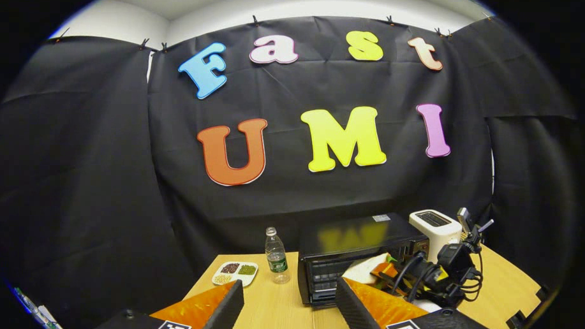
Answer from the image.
The image puts pixel [418, 193] at a depth of 77.5 centimetres.
The range from the camera to pixel [332, 162] is 81.1 centimetres.
The camera is separated from pixel [314, 254] by 39.1 centimetres.
Pixel [332, 162] lies at a distance from pixel [258, 249] of about 52.6 centimetres.
Measured from the camera, pixel [317, 144] is 81.7 centimetres away.
